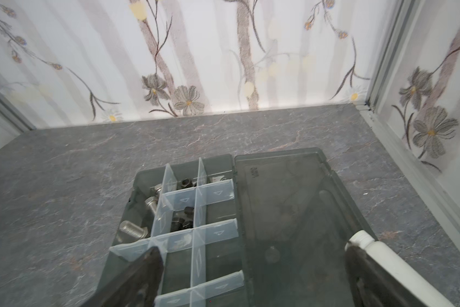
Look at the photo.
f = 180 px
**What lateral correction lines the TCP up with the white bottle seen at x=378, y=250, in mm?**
Right by 163 mm

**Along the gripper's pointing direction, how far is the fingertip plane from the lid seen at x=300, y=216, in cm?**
18.8 cm

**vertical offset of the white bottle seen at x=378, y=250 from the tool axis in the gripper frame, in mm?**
Down by 122 mm

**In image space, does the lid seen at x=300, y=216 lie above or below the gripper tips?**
Above

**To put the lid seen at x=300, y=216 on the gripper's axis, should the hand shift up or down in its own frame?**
Down

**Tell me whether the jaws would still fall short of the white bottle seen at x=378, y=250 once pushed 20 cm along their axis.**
No

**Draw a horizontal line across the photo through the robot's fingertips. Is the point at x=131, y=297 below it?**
Yes

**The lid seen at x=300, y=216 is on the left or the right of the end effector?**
Right

